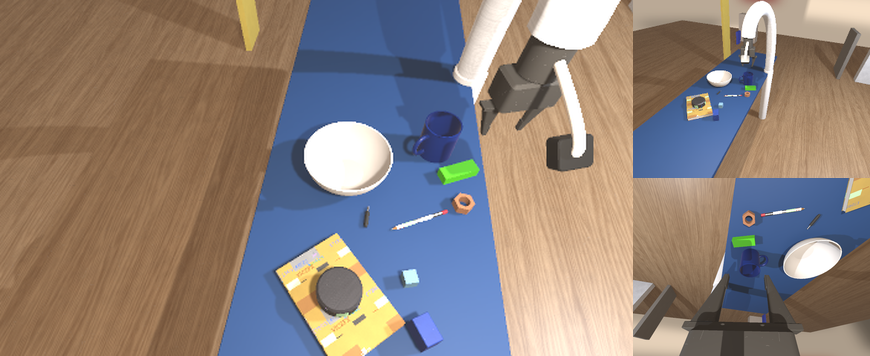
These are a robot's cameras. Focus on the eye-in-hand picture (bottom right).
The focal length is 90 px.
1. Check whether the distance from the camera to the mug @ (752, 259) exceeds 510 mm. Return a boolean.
false
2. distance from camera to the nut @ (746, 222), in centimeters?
30.6 cm
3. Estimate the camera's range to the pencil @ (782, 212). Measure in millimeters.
287 mm
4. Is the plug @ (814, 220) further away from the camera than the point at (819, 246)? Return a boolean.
false
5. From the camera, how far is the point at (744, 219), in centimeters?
29.5 cm
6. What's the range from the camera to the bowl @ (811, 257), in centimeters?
41.4 cm
